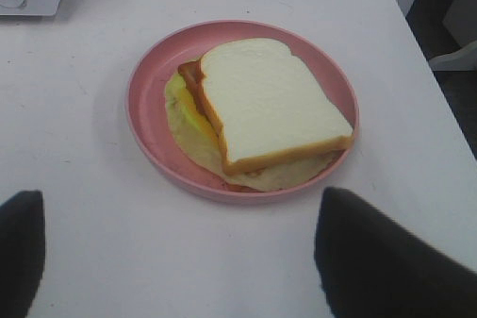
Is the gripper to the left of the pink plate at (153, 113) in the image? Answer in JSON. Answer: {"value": false}
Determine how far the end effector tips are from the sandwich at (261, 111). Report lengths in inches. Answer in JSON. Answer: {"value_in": 11.0}
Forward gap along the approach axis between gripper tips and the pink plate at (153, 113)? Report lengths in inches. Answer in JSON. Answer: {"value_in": 12.2}
